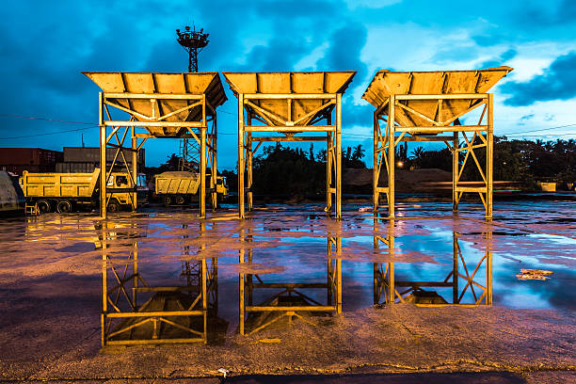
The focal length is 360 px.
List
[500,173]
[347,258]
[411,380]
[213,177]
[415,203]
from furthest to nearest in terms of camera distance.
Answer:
[500,173] → [415,203] → [213,177] → [347,258] → [411,380]

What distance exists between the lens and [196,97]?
14773 millimetres

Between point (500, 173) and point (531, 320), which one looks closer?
point (531, 320)

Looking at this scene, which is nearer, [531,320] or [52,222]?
[531,320]

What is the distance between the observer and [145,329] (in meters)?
3.10

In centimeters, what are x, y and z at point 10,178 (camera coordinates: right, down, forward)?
(-1279, -63, 1681)

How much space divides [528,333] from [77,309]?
13.4 feet

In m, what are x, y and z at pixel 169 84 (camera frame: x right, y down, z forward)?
(-4.79, -4.37, 14.78)

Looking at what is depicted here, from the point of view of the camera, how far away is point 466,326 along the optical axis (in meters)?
3.14

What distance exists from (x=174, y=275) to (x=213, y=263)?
2.75ft

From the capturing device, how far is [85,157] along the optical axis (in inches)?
1932

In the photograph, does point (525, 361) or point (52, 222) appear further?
point (52, 222)

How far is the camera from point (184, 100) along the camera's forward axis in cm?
1562

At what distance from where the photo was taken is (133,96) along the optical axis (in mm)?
14883

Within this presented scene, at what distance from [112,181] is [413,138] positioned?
673 inches

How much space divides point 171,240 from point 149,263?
2.59 metres

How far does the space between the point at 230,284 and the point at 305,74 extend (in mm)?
11223

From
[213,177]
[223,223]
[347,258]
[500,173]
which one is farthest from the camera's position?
[500,173]

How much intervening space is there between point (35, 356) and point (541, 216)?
18.0m

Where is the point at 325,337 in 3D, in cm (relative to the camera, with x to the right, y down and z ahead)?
(29, 115, 289)

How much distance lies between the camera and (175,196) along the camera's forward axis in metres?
29.4

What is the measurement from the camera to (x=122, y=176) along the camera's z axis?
2175 cm

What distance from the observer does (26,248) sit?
24.4 feet
